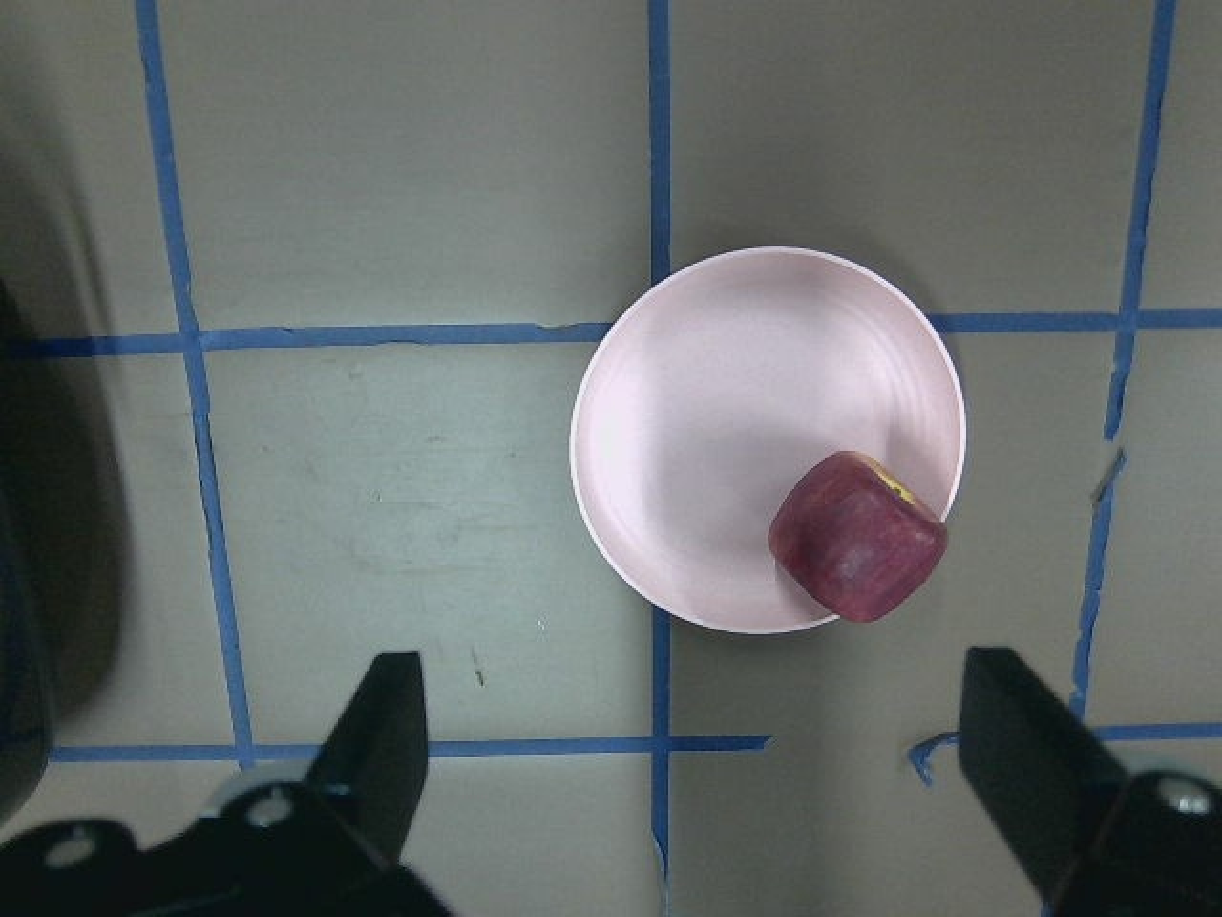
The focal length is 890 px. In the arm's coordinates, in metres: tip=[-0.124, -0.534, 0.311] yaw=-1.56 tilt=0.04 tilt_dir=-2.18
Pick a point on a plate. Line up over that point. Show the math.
Plate: at (760, 362)
Spot straight below the gripper: (644, 395)
Error right in the image ~ 0.060 m
Error up in the image ~ 0.016 m
Image right, in the arm's axes = (cos(yaw), sin(yaw)) = (cos(-1.56), sin(-1.56)) = (0.011, -1.000)
Image up, in the arm's axes = (-sin(yaw), cos(yaw)) = (1.000, 0.011)
Move = error right * image right + error up * image up = 0.060 * (0.011, -1.000) + 0.016 * (1.000, 0.011) = (0.017, -0.060) m
New position = tip + move = (-0.124, -0.534) + (0.017, -0.060) = (-0.107, -0.594) m
Distance to move = sqrt(0.017**2 + (-0.060)**2) = 0.062 m
Lined up already (within 0.02 m)? 0.062 >= 0.02, so no
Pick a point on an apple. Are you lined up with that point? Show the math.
Apple: at (854, 535)
Spot straight below the gripper: (644, 395)
Error right in the image ~ 0.092 m
Error up in the image ~ -0.055 m
Image right, in the arm's axes = (cos(yaw), sin(yaw)) = (cos(-1.56), sin(-1.56)) = (0.011, -1.000)
Image up, in the arm's axes = (-sin(yaw), cos(yaw)) = (1.000, 0.011)
Move = error right * image right + error up * image up = 0.092 * (0.011, -1.000) + (-0.055) * (1.000, 0.011) = (-0.054, -0.093) m
New position = tip + move = (-0.124, -0.534) + (-0.054, -0.093) = (-0.178, -0.627) m
Distance to move = sqrt((-0.054)**2 + (-0.093)**2) = 0.108 m
Lined up (within 0.02 m)? 0.108 >= 0.02, so no
